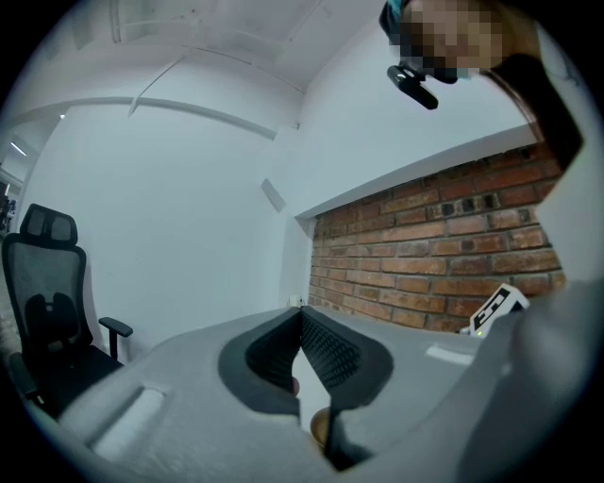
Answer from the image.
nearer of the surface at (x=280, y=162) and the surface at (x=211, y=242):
The surface at (x=211, y=242)
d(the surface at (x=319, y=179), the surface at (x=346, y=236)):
326 mm
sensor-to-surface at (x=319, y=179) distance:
709 mm
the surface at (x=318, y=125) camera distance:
832 mm
